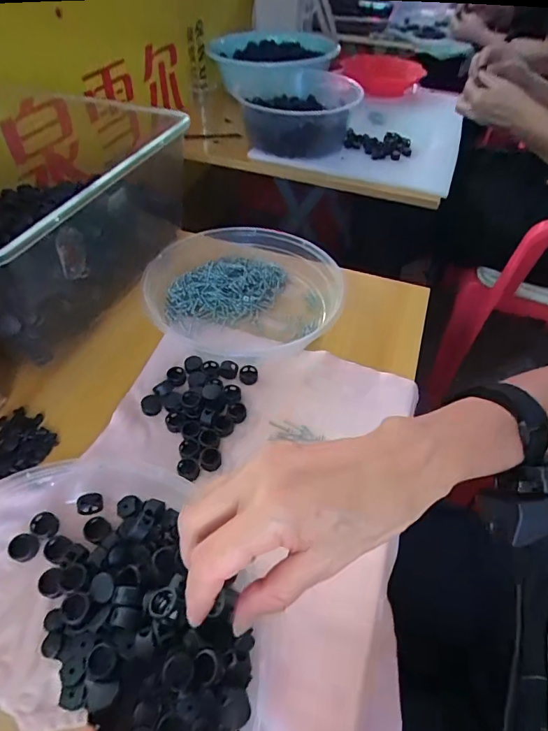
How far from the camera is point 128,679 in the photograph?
0.804 feet

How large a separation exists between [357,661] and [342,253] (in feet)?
3.25

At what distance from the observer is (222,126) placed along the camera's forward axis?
3.016ft

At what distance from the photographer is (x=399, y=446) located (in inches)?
9.18

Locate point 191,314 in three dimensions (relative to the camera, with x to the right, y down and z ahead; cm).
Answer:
(-8.7, -5.4, 46.0)

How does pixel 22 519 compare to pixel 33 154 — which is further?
pixel 33 154

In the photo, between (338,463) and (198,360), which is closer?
(338,463)

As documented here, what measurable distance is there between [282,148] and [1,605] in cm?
84.5

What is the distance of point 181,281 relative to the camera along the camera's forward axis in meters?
0.47

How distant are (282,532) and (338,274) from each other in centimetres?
32.8

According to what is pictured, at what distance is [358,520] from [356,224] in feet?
2.98

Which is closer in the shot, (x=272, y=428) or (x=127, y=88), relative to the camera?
(x=272, y=428)

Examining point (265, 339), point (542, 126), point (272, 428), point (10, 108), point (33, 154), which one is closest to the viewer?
point (272, 428)

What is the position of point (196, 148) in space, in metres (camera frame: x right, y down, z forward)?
(-0.150, -0.418, 0.836)

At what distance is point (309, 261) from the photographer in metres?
0.51

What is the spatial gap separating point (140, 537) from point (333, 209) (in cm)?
80.6

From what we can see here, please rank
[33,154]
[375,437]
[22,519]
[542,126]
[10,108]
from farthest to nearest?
[542,126]
[33,154]
[10,108]
[22,519]
[375,437]

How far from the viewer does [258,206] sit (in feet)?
3.12

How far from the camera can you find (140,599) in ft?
0.85

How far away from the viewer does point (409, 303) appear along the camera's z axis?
54.0 cm

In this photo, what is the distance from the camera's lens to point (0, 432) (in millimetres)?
362

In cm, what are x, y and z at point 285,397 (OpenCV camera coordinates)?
(1.0, 2.9, 39.2)
